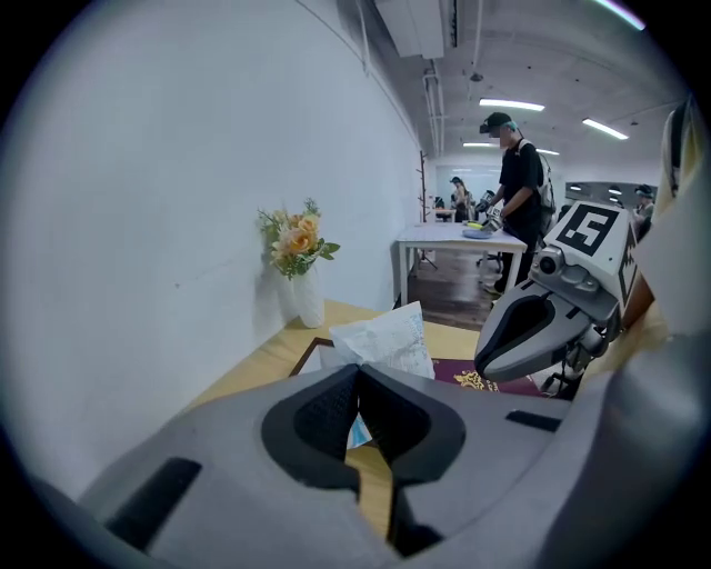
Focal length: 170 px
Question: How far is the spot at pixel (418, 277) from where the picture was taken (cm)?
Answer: 211.6 cm

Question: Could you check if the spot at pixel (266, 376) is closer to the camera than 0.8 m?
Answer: yes

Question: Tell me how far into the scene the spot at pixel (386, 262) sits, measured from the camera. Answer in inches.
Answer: 45.2 in

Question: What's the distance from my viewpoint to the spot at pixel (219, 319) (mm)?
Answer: 286 mm

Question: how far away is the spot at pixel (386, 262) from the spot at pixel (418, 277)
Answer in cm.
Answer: 115.7 cm

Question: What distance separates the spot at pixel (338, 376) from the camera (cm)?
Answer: 9.1 cm

